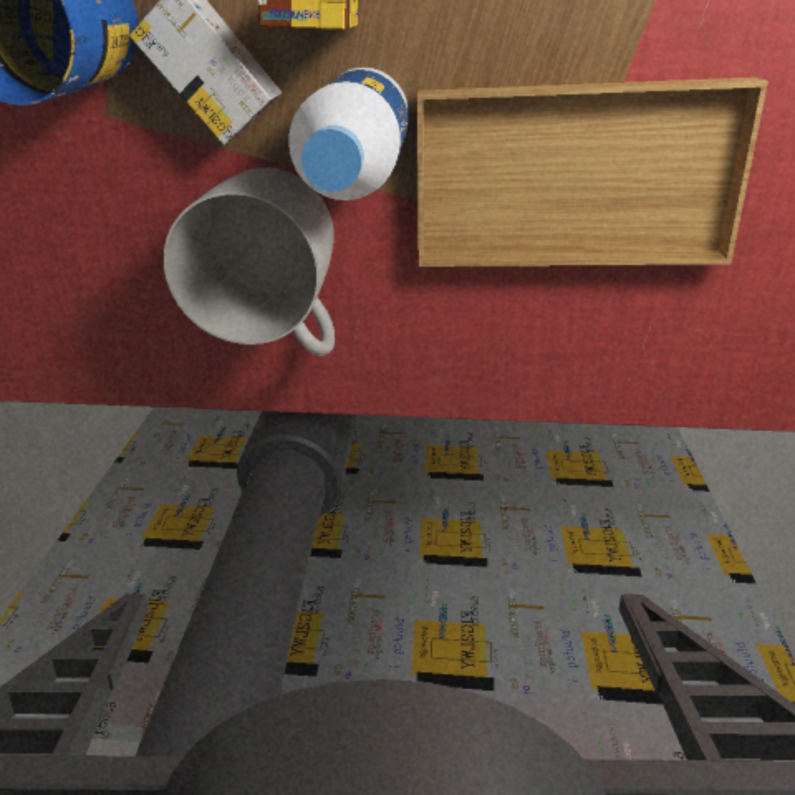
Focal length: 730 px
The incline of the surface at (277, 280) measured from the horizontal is 0 deg.
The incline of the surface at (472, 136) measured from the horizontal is 0 deg.
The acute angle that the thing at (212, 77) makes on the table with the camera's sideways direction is 51 deg.
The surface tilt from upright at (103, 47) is 1 deg.
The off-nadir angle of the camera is 29 deg.
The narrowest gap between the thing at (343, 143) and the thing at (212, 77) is 2.6 centimetres.
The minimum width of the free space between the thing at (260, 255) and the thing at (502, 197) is 6.0 centimetres.
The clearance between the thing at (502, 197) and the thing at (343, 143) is 0.6 centimetres.
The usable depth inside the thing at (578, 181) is 1.9 centimetres.
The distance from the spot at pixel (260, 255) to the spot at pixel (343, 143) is 19.4 centimetres.
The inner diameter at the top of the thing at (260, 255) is 9.7 centimetres.
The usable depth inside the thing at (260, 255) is 8.1 centimetres.
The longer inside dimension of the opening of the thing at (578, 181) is 20.0 centimetres.
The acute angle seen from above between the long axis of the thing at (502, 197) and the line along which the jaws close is 2 deg.
